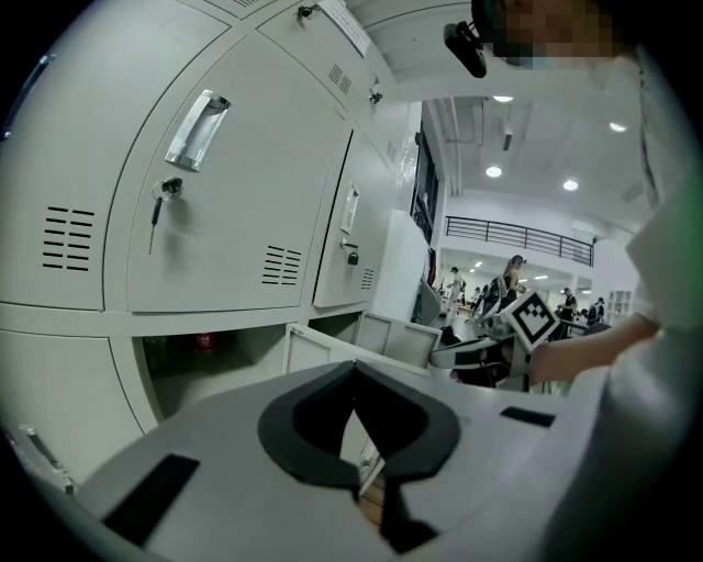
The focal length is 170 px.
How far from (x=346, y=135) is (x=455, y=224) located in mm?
7209

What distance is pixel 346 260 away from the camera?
377mm

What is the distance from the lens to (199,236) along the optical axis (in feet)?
0.50

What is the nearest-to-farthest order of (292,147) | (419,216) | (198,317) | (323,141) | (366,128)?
1. (198,317)
2. (292,147)
3. (323,141)
4. (366,128)
5. (419,216)

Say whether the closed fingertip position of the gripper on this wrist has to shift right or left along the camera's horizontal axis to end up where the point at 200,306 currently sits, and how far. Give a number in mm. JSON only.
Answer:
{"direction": "left", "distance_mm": 199}

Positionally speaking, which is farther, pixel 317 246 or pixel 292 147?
pixel 317 246

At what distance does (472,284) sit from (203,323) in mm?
6997

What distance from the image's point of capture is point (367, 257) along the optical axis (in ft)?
1.54

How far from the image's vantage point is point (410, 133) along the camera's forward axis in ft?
2.44

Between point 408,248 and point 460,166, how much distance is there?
21.994 feet

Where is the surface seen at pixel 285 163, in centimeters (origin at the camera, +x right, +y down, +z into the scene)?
(-10.4, -18.5, 21.7)

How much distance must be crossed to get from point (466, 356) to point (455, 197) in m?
7.78

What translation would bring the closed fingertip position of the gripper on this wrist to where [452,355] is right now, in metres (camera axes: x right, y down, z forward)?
(0.142, 0.058, 0.105)

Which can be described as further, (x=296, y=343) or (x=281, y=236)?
(x=296, y=343)

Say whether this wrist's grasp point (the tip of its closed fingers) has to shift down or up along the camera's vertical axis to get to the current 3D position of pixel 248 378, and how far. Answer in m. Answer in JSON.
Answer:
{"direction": "down", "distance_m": 0.204}

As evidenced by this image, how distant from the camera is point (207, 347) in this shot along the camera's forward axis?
1.195ft

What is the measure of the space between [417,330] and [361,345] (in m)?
0.20

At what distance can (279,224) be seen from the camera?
9.43 inches

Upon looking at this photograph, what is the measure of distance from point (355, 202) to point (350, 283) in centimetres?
19.5

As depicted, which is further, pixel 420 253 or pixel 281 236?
pixel 420 253

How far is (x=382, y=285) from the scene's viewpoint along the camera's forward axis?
0.59 metres

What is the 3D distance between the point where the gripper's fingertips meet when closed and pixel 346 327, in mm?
542

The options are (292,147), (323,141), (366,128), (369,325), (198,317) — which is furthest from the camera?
(369,325)

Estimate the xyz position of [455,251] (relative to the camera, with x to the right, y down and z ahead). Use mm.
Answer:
(4018, -1138, 5804)

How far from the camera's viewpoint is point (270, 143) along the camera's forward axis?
18.8 centimetres

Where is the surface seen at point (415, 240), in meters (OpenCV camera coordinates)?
(0.290, -0.183, 0.715)

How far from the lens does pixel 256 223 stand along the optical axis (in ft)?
0.69
